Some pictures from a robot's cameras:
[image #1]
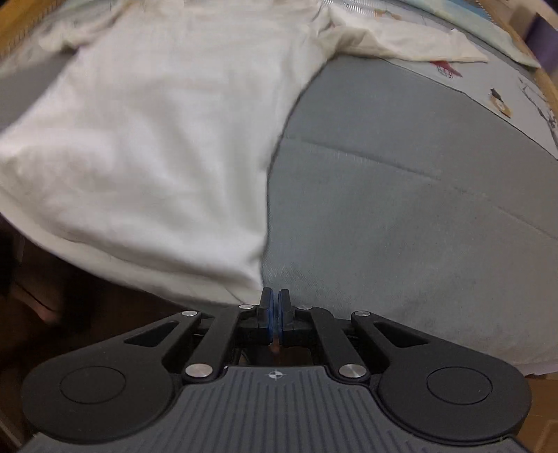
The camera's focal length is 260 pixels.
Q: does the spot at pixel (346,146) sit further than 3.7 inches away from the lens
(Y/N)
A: Y
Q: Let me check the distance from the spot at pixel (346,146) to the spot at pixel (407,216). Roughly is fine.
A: They're about 3 inches apart.
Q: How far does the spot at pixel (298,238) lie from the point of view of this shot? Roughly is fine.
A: It's 8 inches away.
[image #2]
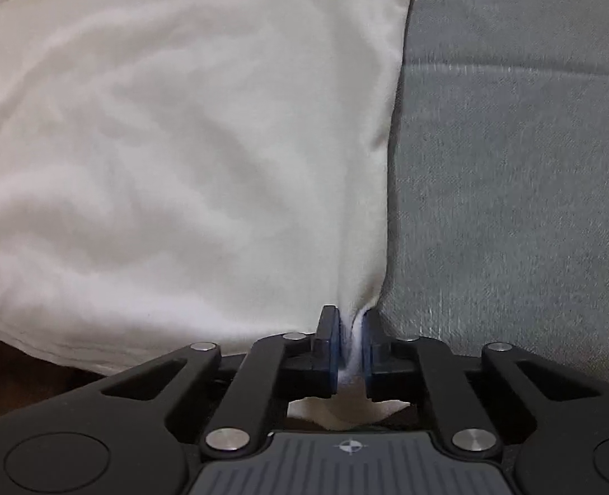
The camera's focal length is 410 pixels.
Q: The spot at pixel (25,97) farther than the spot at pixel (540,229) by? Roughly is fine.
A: The spot at pixel (25,97) is farther by 4 inches.
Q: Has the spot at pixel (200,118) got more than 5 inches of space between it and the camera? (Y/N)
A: Y
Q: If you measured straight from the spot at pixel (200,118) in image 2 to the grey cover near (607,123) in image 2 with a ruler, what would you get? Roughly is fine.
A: About 8 inches apart.
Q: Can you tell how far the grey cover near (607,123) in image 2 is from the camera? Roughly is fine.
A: It's about 6 inches away.
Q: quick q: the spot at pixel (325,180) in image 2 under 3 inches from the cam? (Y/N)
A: N
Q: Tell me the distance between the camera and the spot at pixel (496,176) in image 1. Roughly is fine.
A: It's 9 inches away.
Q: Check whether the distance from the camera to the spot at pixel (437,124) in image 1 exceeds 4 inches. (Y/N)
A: Y
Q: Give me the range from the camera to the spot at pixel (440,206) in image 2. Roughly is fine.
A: Somewhere near 7 inches.
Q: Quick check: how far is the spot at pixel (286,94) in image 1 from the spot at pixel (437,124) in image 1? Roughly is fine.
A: About 7 inches, straight-line.
